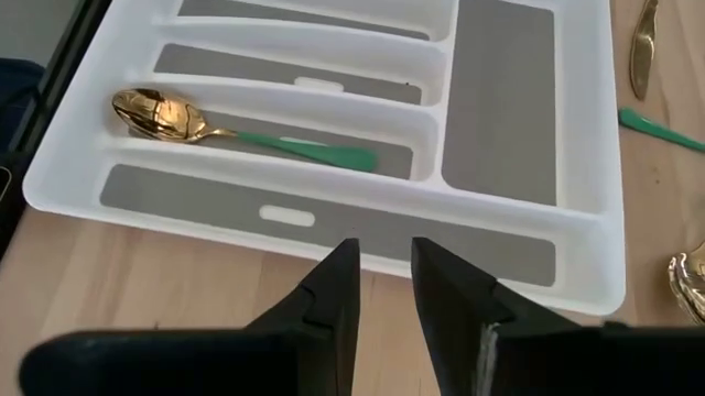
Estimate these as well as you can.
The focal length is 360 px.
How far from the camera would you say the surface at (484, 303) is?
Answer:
6.7 centimetres.
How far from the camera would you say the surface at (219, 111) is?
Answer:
29.6 centimetres.
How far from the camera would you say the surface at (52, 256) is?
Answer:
26.0 centimetres.
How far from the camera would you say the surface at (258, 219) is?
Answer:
27.3 centimetres.
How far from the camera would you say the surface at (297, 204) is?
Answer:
27.8 centimetres.
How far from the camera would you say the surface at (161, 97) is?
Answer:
27.6 centimetres.
